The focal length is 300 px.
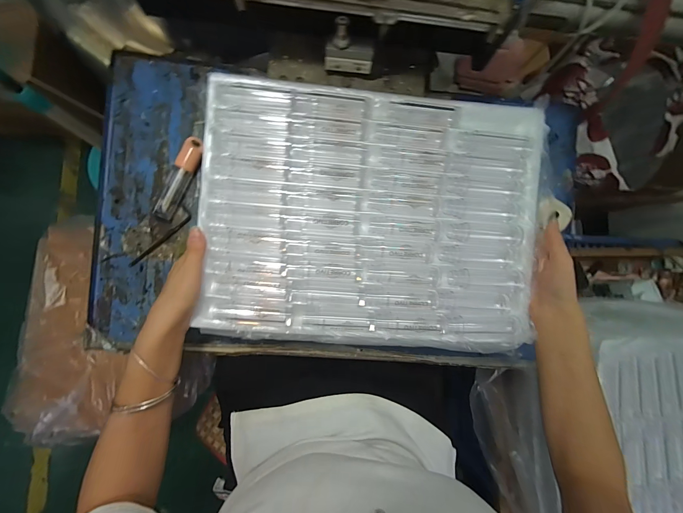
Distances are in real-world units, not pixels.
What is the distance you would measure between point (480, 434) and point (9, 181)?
1.798m

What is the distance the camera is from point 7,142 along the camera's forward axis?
111.3 centimetres

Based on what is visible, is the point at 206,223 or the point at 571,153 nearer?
the point at 206,223

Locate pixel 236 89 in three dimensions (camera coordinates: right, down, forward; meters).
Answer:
(-0.123, -0.196, 0.350)

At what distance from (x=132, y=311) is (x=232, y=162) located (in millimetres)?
251

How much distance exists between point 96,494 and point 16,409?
2.013ft

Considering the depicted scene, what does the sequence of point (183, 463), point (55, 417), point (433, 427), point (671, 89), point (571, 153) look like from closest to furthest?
point (433, 427) < point (571, 153) < point (671, 89) < point (55, 417) < point (183, 463)

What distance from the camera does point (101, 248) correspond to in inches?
15.81

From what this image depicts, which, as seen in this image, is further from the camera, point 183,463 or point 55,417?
point 183,463

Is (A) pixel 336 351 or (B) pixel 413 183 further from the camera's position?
(A) pixel 336 351

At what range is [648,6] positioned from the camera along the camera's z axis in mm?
345

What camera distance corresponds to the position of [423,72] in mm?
392

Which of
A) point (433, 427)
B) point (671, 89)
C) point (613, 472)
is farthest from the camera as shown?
point (671, 89)

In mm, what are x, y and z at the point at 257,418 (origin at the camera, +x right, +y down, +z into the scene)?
(-102, 195, 361)

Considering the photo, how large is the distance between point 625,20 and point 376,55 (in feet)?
0.951

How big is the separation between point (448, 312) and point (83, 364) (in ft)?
2.509

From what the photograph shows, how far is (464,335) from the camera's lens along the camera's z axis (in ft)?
1.232

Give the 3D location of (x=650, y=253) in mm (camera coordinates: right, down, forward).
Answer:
(666, -6, 644)

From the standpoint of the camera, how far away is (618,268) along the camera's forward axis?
65.2 centimetres

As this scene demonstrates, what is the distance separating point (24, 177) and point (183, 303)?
4.759 ft

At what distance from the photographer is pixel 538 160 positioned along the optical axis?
382mm

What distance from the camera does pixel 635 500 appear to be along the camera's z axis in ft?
1.441

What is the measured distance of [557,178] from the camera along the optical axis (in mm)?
453
